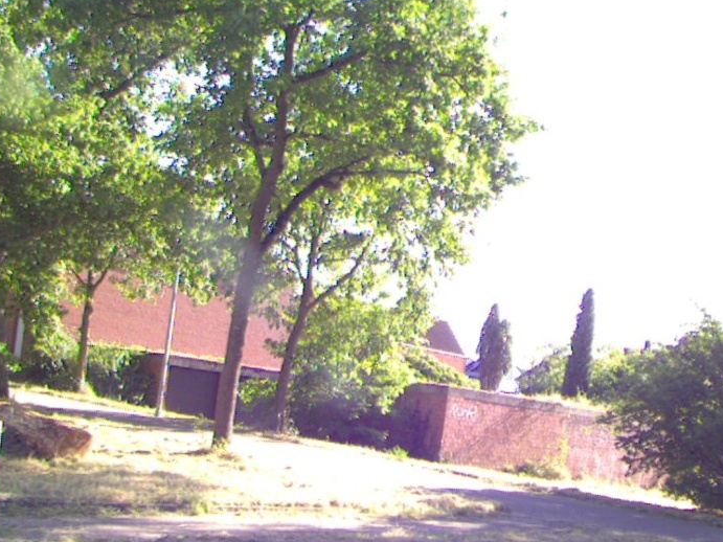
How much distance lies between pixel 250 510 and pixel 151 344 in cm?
3456

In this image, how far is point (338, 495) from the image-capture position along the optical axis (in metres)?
13.1

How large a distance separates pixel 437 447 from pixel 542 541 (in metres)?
17.4

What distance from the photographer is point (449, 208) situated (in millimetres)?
18722

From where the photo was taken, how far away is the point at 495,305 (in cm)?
3967

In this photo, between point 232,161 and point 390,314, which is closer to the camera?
point 232,161

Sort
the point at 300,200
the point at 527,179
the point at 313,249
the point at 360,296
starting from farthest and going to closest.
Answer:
1. the point at 360,296
2. the point at 313,249
3. the point at 300,200
4. the point at 527,179

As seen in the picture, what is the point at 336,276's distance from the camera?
29.3 meters

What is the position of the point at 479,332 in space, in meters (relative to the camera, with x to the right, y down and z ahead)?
(4.62, 2.29, 39.57)

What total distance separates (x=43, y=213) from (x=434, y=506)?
29.7 ft

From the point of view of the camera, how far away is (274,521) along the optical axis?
1127 centimetres

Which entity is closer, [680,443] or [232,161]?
[232,161]

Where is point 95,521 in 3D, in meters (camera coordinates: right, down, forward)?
(-2.48, 2.28, 9.83)

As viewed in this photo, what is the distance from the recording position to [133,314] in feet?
147

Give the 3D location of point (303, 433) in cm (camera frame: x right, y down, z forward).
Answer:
(-162, 457, 3016)

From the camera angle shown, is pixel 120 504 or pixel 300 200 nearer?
pixel 120 504

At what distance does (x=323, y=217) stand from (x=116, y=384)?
49.4 feet

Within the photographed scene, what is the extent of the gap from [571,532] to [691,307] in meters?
8.42

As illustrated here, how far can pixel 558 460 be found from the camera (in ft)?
106

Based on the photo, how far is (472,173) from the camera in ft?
55.1

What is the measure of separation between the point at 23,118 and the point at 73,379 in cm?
2221

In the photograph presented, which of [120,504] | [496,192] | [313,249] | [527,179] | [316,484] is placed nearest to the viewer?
[120,504]

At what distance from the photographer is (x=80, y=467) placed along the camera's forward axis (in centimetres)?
1283
